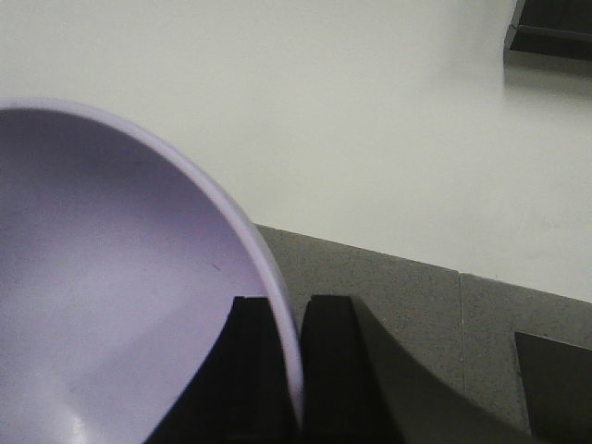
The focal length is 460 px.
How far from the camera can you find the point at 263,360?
0.291 ft

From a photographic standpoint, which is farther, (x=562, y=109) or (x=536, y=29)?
(x=562, y=109)

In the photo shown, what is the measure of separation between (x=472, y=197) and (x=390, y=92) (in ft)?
0.578

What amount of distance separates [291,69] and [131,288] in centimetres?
48.7

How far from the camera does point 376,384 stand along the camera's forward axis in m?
0.078

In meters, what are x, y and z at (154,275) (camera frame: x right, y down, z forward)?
(-0.050, 0.024, 0.161)

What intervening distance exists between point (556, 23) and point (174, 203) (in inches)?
17.52

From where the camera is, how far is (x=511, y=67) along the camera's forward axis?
528 mm

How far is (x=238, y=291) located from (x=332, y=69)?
0.488 meters

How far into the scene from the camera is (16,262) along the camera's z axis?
159mm

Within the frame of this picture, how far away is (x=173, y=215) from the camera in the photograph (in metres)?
0.148

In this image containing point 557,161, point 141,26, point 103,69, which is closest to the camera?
point 557,161

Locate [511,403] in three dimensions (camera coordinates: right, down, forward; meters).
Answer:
(0.219, 0.200, 0.471)

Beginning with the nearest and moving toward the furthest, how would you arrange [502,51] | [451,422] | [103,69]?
[451,422]
[502,51]
[103,69]

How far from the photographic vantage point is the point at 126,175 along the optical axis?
14.0 centimetres

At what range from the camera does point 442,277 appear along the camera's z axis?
648 mm

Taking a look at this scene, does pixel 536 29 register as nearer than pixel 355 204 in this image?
Yes

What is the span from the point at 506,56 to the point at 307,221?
341 mm

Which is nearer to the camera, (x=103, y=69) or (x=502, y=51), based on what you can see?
(x=502, y=51)

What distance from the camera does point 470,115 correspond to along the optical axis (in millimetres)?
563

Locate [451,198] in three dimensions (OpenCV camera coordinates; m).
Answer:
(0.209, -0.013, 0.617)

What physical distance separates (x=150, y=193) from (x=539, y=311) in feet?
1.971

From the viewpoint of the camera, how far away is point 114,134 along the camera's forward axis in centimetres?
11.7
